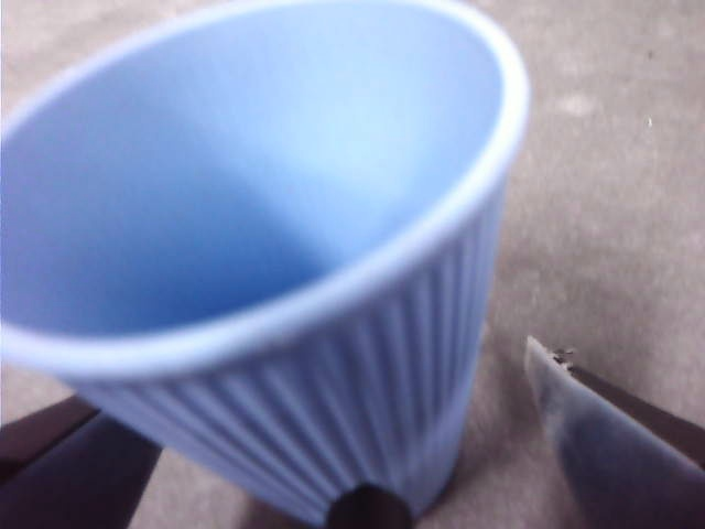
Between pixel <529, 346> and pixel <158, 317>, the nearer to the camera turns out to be pixel <158, 317>.
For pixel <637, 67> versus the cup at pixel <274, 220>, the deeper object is pixel <637, 67>.
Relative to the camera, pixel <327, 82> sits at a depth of 10.8 centimeters.
